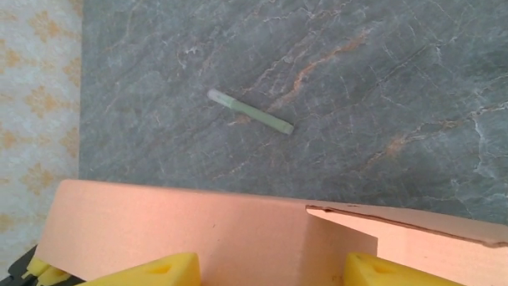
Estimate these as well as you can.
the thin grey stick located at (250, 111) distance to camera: 0.350 m.
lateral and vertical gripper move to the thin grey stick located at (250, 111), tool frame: 0.022 m to the left, 0.050 m down.
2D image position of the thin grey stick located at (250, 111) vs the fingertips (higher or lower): Higher.
